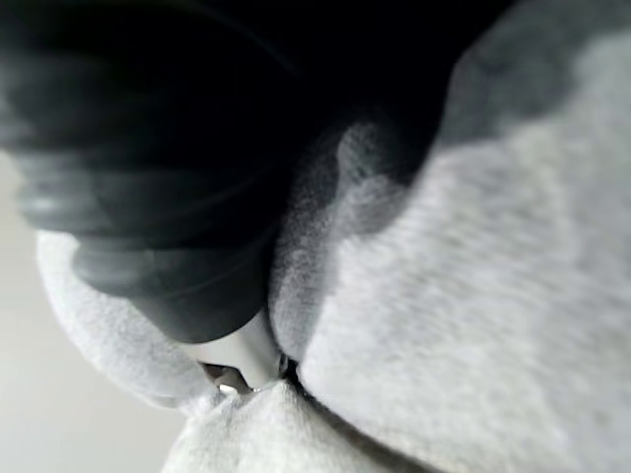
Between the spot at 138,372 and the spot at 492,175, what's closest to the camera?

the spot at 492,175

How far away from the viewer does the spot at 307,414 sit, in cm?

7.6 cm

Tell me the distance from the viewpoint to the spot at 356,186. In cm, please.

6.0 cm

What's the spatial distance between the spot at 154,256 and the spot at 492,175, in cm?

6.3 cm

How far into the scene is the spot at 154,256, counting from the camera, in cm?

5.9 cm

